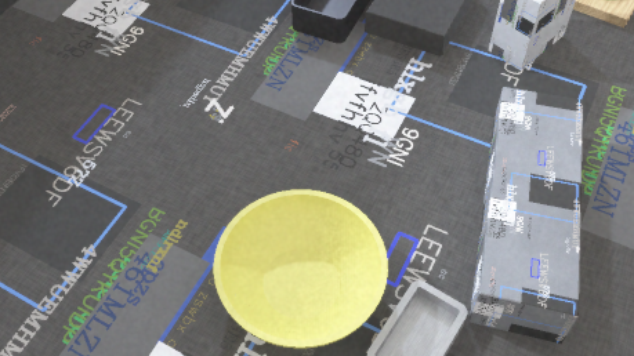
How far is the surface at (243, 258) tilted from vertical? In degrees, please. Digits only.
47
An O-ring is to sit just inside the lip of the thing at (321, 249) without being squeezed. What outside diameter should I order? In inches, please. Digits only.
4.6
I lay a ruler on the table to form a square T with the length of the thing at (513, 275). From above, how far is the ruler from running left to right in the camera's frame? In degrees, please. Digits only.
15
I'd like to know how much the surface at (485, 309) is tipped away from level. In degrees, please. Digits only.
90
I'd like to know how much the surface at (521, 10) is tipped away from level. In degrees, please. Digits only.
90
